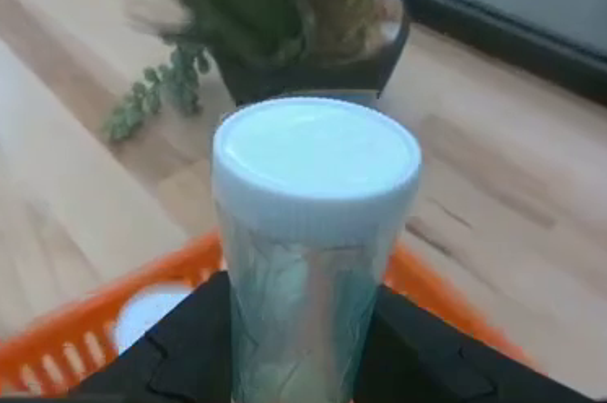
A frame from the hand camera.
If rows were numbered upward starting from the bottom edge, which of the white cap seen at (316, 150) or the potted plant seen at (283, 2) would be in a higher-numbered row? The potted plant
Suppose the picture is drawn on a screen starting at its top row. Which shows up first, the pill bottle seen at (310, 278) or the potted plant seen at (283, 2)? The potted plant
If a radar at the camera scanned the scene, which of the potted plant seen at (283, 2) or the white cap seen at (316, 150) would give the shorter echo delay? The white cap
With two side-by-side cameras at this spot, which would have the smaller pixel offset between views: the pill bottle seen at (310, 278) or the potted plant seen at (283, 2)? The potted plant
